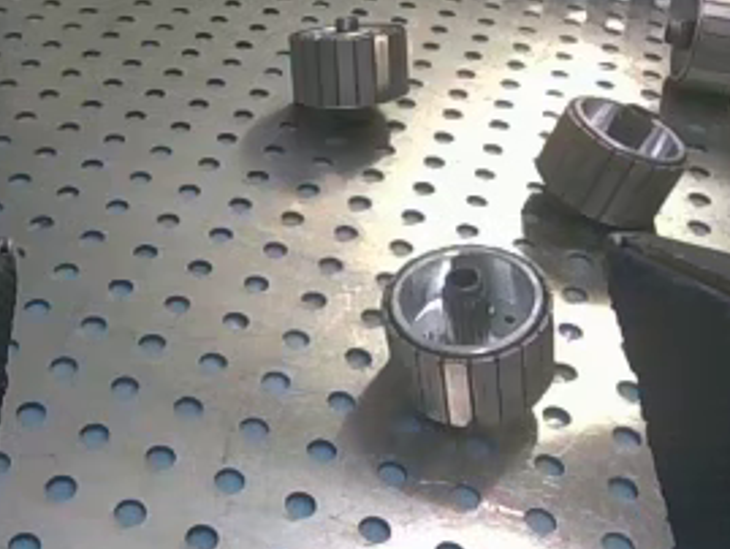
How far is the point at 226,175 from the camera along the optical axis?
29.5cm

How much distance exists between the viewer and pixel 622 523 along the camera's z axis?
21.7 centimetres

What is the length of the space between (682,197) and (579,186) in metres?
0.039

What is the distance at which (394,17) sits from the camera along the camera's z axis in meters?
0.384

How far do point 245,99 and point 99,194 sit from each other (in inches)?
2.66

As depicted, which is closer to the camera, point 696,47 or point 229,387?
point 229,387

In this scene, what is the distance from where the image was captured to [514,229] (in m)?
0.292

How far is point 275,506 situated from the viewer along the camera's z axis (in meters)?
0.213

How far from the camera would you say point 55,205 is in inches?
10.89

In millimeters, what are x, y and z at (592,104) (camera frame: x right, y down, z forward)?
(62, -47, 303)

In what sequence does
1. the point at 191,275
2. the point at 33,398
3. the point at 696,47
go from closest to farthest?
the point at 33,398 → the point at 191,275 → the point at 696,47

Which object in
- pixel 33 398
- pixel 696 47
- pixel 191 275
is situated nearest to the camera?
pixel 33 398

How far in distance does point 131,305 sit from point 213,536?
0.217 feet

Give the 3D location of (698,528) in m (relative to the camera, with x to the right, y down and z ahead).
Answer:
(0.027, 0.021, 0.094)

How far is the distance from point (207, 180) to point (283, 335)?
0.063 meters

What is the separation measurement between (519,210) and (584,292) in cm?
3.6

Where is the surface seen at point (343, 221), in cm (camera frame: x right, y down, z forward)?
(-0.6, -1.4, 28.6)

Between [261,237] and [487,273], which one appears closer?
[487,273]

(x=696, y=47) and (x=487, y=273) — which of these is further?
(x=696, y=47)

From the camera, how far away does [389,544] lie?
20.8 centimetres

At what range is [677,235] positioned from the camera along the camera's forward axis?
0.976ft

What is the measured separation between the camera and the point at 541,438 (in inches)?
9.16

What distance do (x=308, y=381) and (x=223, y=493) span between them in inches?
1.41
